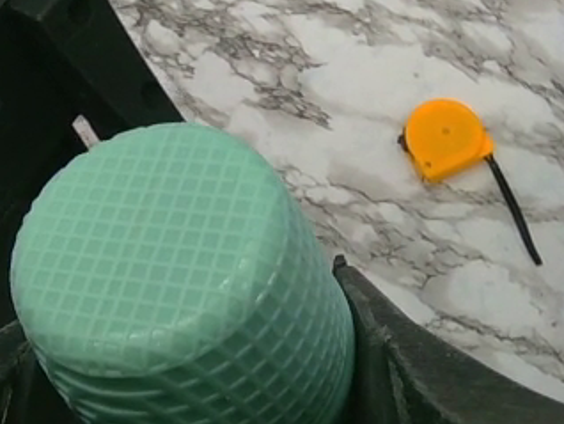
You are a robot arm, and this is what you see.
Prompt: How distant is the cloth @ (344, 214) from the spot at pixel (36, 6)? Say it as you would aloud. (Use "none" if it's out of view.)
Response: none

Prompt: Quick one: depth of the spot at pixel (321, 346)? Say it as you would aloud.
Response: One hundred two millimetres.

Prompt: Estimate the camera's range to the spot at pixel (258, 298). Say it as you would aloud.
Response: Eighty-six millimetres.

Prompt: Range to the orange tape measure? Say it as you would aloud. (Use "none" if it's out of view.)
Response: Five hundred thirteen millimetres.

